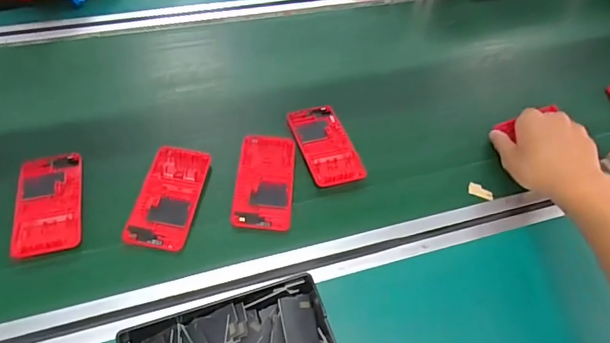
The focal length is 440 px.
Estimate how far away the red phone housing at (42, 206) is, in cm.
46.2
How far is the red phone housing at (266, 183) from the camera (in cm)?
49.6
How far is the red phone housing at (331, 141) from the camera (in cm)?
53.7
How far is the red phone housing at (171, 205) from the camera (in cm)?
47.6
